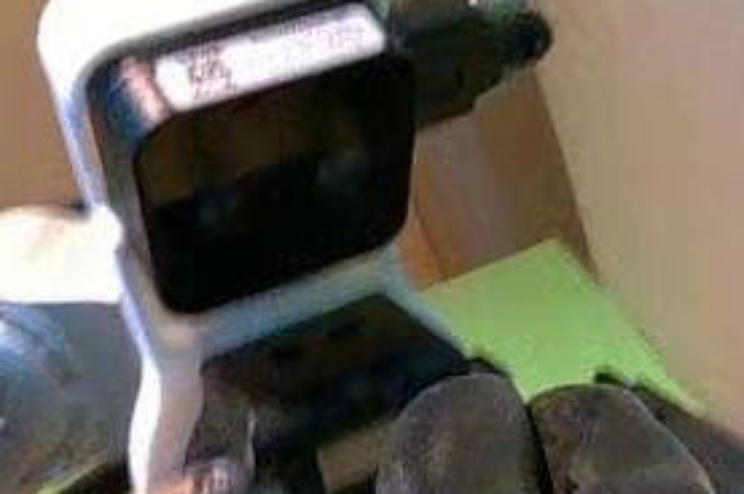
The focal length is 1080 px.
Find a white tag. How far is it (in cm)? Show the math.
Position in the image: (294, 49)
Edges: (158, 87), (378, 27)
Size in pixels = √((378 − 158)² + (87 − 27)²) = 228 px
Real size ≈ 3.1 cm
Distance = focal length × real size / size in pixels = 1080 × 3.1 / 228 = 14.7 cm
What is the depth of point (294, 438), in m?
0.163
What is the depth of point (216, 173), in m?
0.151
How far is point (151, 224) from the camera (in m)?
0.152
